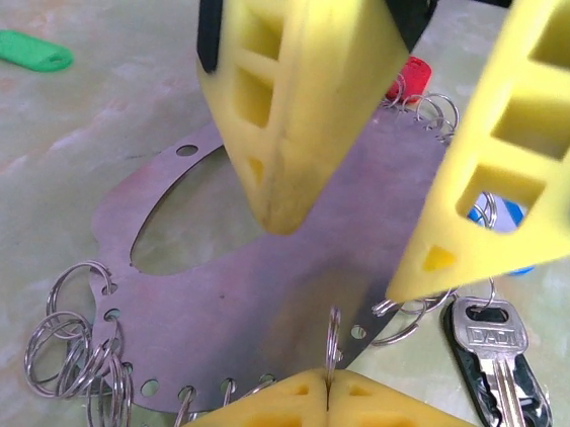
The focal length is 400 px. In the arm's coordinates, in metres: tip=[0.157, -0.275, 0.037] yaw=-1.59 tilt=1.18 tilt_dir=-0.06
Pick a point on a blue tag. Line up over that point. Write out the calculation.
Blue tag: at (503, 215)
Going straight down, the gripper lands at: (321, 397)
Error right in the picture ≈ 0.069 m
Error up in the picture ≈ 0.069 m
Picture right, in the arm's axes = (cos(yaw), sin(yaw)) = (cos(-1.59), sin(-1.59)) = (-0.019, -1.000)
Picture up, in the arm's axes = (-sin(yaw), cos(yaw)) = (1.000, -0.019)
Move = error right * picture right + error up * picture up = 0.069 * (-0.019, -1.000) + 0.069 * (1.000, -0.019) = (0.068, -0.070) m
Target = tip + move = (0.157, -0.275) + (0.068, -0.070) = (0.225, -0.345) m
Length of the move = sqrt(0.068^2 + (-0.070)^2) = 0.098 m
Lined up before the move (within 0.02 m)? 0.098 >= 0.02, so no
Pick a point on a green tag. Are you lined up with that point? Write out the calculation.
Green tag: at (35, 52)
Going straight down, the gripper lands at: (321, 397)
Error right in the picture ≈ -0.152 m
Error up in the picture ≈ 0.165 m
Picture right, in the arm's axes = (cos(yaw), sin(yaw)) = (cos(-1.59), sin(-1.59)) = (-0.019, -1.000)
Picture up, in the arm's axes = (-sin(yaw), cos(yaw)) = (1.000, -0.019)
Move = error right * picture right + error up * picture up = -0.152 * (-0.019, -1.000) + 0.165 * (1.000, -0.019) = (0.168, 0.149) m
Target = tip + move = (0.157, -0.275) + (0.168, 0.149) = (0.325, -0.126) m
Length of the move = sqrt(0.168^2 + 0.149^2) = 0.225 m
Lined up (within 0.02 m)? 0.225 >= 0.02, so no
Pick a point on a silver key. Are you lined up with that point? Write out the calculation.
Silver key: at (493, 349)
Going straight down, the gripper lands at: (321, 397)
Error right in the picture ≈ 0.056 m
Error up in the picture ≈ 0.017 m
Picture right, in the arm's axes = (cos(yaw), sin(yaw)) = (cos(-1.59), sin(-1.59)) = (-0.019, -1.000)
Picture up, in the arm's axes = (-sin(yaw), cos(yaw)) = (1.000, -0.019)
Move = error right * picture right + error up * picture up = 0.056 * (-0.019, -1.000) + 0.017 * (1.000, -0.019) = (0.016, -0.056) m
Target = tip + move = (0.157, -0.275) + (0.016, -0.056) = (0.173, -0.331) m
Length of the move = sqrt(0.016^2 + (-0.056)^2) = 0.058 m
Lined up (within 0.02 m)? 0.058 >= 0.02, so no
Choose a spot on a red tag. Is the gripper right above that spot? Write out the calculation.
Red tag: at (412, 76)
Going straight down, the gripper lands at: (321, 397)
Error right in the picture ≈ 0.043 m
Error up in the picture ≈ 0.160 m
Picture right, in the arm's axes = (cos(yaw), sin(yaw)) = (cos(-1.59), sin(-1.59)) = (-0.019, -1.000)
Picture up, in the arm's axes = (-sin(yaw), cos(yaw)) = (1.000, -0.019)
Move = error right * picture right + error up * picture up = 0.043 * (-0.019, -1.000) + 0.160 * (1.000, -0.019) = (0.159, -0.046) m
Target = tip + move = (0.157, -0.275) + (0.159, -0.046) = (0.316, -0.321) m
Length of the move = sqrt(0.159^2 + (-0.046)^2) = 0.166 m
Lined up (within 0.02 m)? 0.166 >= 0.02, so no
